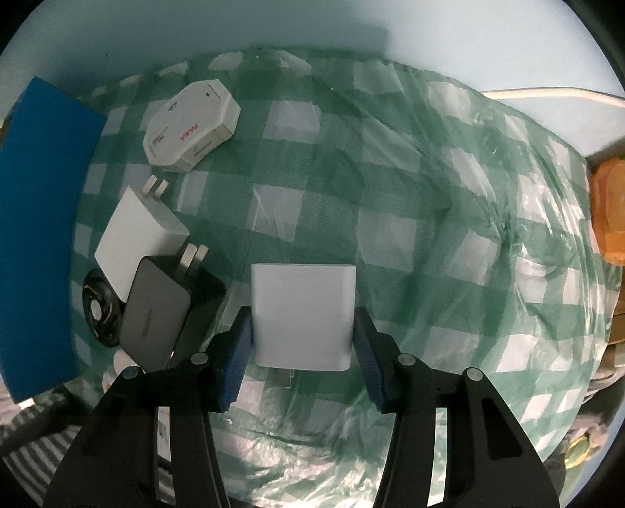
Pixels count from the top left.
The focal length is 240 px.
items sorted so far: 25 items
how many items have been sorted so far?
25 items
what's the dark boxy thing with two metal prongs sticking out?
a power adapter
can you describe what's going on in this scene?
a black gripper is reaching over a round surface covered in a green and white checked plastic cloth, with its jaws on either side of a white square block. a few plug-in adapters and a white many-sided piece sit to the left, next to a blue panel. there's also a bit of something orange at the right edge.
Need the farther of point 423,81 and the white square charger located at 303,313 from the camera. Tell me briefly.
My answer is point 423,81.
Which one's further back, the grey charger located at 156,309 or the green checked cloth located at 391,219? Tell me briefly.
It would be the green checked cloth.
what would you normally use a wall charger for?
charging phones and other devices
From where this photo was taken, how far away is point 321,225? In cm, please. Tell me briefly.
Its depth is about 13.5 centimetres.
What depth would a depth sensor at the camera report for point 120,368? In cm, please. Tell me briefly.
12.4 centimetres from the camera.
